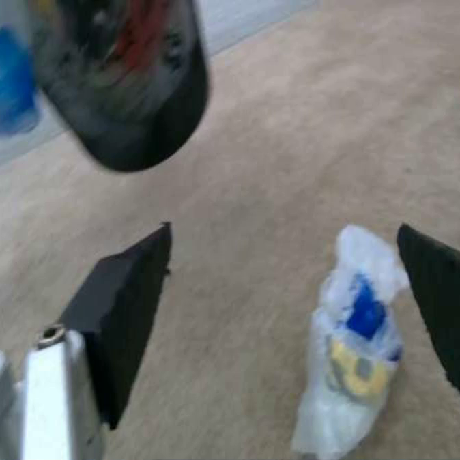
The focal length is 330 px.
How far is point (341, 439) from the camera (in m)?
0.240
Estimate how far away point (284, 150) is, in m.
0.551
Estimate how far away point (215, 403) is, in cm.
31.0
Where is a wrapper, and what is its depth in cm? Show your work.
Pixel: (353, 348)
Edges: (309, 338), (401, 352)
Apparent size = √((401 − 309)² + (352 − 338)²) = 93 px
Actual size ≈ 7.7 cm
Distance = focal length × actual size ÷ apparent size = 330 × 7.7 ÷ 93 = 27.3 cm
